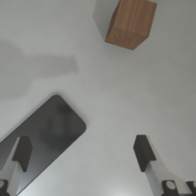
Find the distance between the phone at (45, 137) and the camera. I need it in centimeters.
21.7 centimeters

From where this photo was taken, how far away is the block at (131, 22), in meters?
0.213 meters

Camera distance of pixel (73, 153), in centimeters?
23.2 centimeters

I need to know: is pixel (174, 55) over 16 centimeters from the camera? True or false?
true

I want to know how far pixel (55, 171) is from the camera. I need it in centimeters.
22.5 centimeters

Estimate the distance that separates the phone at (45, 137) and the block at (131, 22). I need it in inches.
7.8 inches

